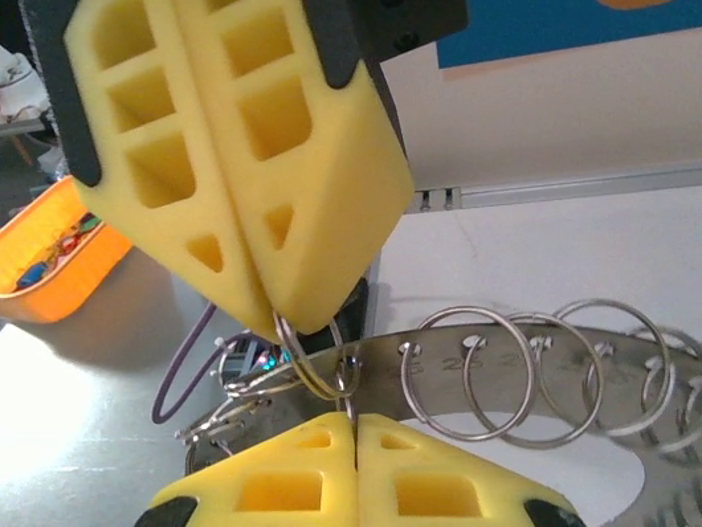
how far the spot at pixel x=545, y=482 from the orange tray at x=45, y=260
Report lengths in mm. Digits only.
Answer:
673
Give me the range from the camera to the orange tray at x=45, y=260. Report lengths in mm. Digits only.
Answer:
711
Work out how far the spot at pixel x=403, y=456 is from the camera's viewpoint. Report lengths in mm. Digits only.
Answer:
75
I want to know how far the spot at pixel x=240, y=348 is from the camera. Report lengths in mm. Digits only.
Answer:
531
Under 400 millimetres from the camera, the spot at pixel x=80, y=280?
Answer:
no
